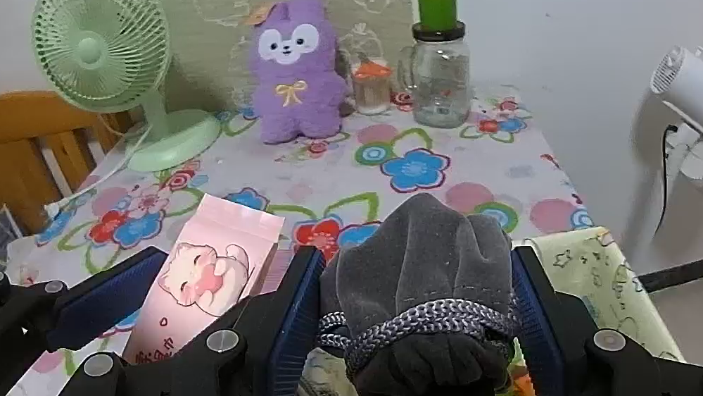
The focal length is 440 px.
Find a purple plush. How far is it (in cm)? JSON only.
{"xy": [298, 94], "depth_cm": 57.7}
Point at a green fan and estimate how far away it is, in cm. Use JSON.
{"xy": [99, 25], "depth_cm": 40.8}
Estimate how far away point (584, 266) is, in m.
0.28
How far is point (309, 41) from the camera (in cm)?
59.1
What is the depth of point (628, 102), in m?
0.77
